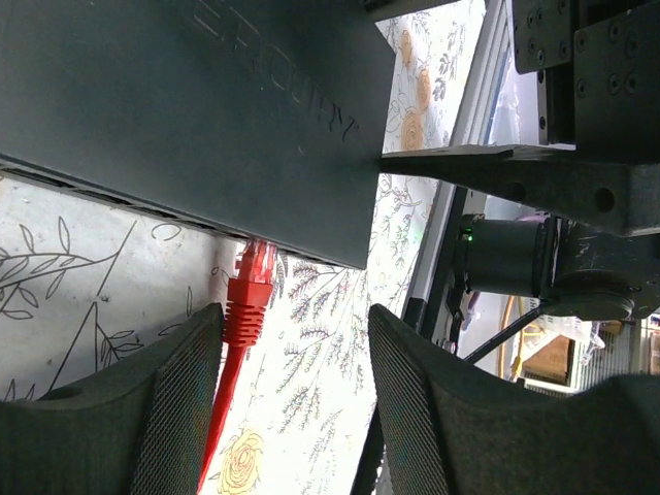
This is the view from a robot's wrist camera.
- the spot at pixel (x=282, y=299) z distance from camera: 18.4 cm
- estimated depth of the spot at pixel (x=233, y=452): 16.3 cm
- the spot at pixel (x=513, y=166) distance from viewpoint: 16.2 cm
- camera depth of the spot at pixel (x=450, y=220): 37.2 cm
